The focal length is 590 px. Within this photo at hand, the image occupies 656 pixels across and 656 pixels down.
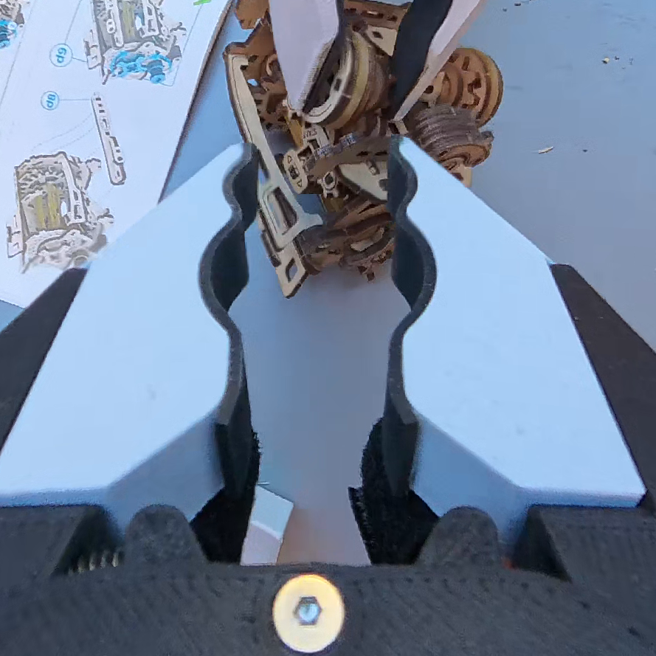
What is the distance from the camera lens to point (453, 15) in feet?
0.448

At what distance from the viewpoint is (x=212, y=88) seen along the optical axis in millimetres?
234

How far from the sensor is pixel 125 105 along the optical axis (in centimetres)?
23.4

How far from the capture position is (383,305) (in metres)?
0.234

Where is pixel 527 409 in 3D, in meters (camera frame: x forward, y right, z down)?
(0.075, 0.024, 0.009)

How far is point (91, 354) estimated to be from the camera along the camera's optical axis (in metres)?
0.082

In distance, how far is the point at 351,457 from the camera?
23.7 cm

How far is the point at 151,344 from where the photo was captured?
0.272ft

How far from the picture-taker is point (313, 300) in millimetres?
235

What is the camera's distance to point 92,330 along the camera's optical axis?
8.5 cm
